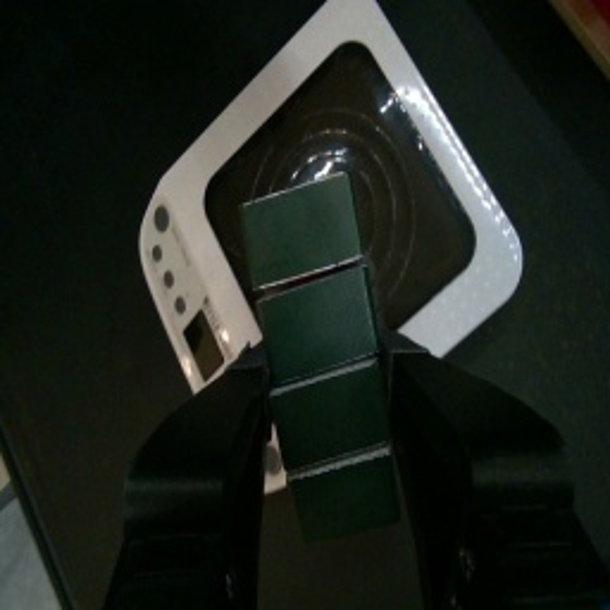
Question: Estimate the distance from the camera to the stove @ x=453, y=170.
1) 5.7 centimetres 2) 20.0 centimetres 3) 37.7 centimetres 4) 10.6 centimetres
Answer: 2

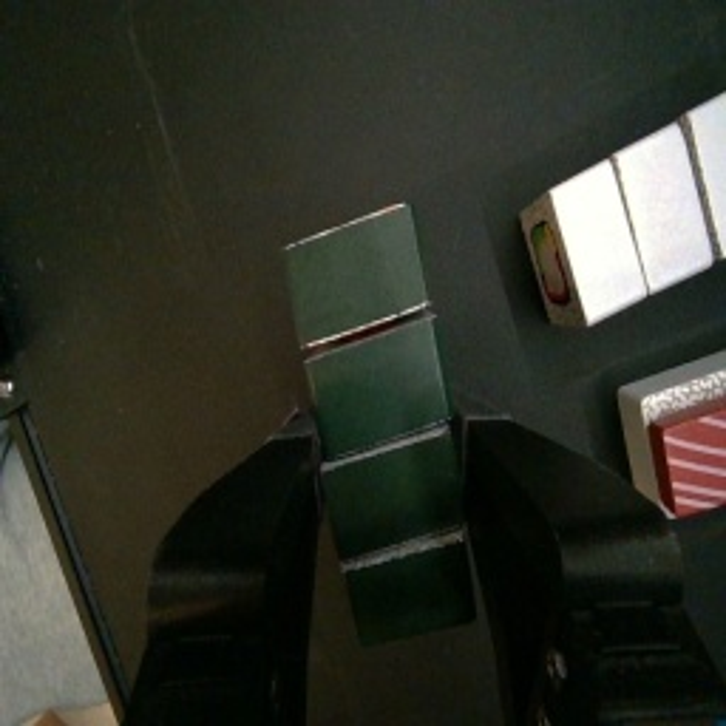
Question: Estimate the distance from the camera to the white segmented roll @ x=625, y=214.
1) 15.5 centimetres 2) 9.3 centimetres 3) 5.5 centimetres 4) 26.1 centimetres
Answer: 1

